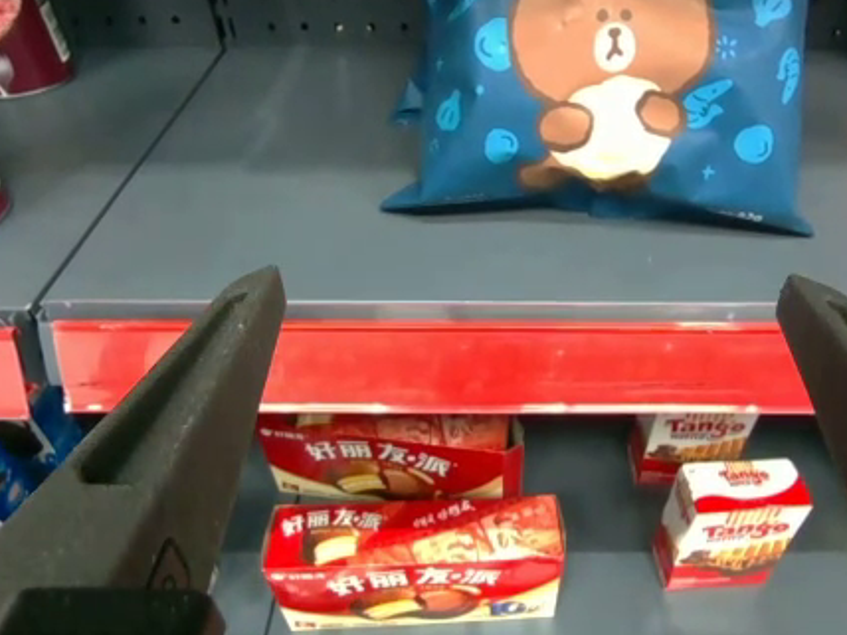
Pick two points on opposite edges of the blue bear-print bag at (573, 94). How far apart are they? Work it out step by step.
Actual size ≈ 17.3 cm
Endpoints: (418, 94), (800, 94)
Size in pixels = 800 − 418 = 382 px
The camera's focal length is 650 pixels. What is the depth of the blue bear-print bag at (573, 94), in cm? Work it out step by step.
Depth = focal length × actual size ÷ size in pixels = 650 × 17.3 ÷ 382 = 29.4 cm
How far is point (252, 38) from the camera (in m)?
0.492
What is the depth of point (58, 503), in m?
0.072
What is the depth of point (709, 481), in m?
0.520
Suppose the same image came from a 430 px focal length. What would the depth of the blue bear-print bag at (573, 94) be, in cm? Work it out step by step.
Depth = focal length × actual size ÷ size in pixels = 430 × 17.3 ÷ 382 = 19.5 cm
